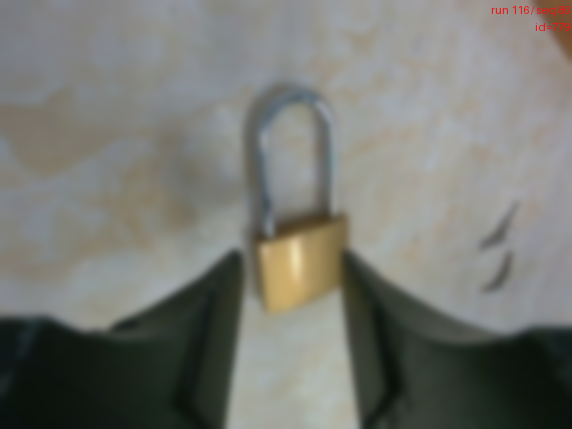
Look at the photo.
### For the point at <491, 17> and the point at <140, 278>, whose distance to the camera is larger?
point at <491, 17>

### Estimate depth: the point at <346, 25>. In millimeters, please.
170

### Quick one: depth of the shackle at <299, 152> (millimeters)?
181

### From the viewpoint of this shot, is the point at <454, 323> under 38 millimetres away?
No

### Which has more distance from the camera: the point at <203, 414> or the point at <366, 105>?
point at <366, 105>

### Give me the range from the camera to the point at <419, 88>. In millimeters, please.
209

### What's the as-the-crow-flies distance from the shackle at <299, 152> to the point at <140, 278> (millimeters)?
99

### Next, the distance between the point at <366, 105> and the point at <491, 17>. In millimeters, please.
111

